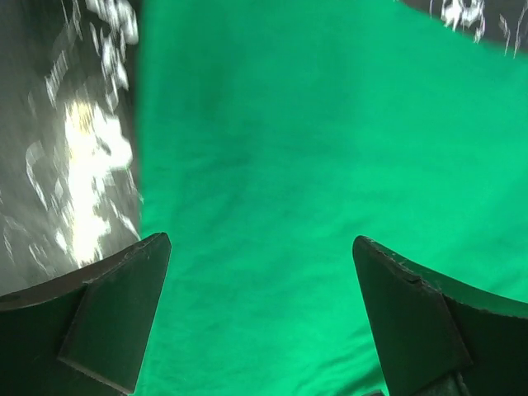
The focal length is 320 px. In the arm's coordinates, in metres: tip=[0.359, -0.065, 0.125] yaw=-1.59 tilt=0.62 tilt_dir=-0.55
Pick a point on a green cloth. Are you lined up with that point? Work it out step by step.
Green cloth: pixel (307, 125)
Where the gripper would land, going straight down: (213, 180)
Gap right in the picture ≈ 0.076 m
Gap up in the picture ≈ 0.039 m
Picture right, in the arm's axes = (cos(yaw), sin(yaw)) = (cos(-1.59), sin(-1.59)) = (-0.019, -1.000)
Picture up, in the arm's axes = (-sin(yaw), cos(yaw)) = (1.000, -0.019)
Move = gap right · picture right + gap up · picture up = 0.076 · (-0.019, -1.000) + 0.039 · (1.000, -0.019) = (0.038, -0.077) m
Target = tip + move = (0.359, -0.065) + (0.038, -0.077) = (0.397, -0.142) m
Distance to move = √(0.038² + (-0.077)²) = 0.086 m
Lined up (within 0.02 m)? 0.086 ≥ 0.02, so no
